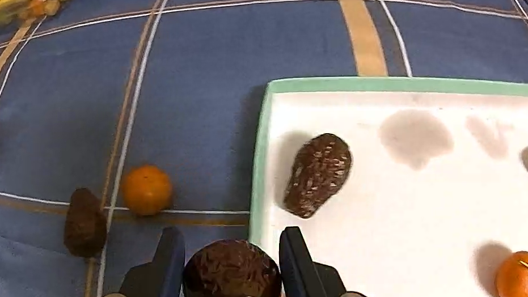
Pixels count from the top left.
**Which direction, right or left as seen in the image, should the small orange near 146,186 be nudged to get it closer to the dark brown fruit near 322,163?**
Right.

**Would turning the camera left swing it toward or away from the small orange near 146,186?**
Toward.

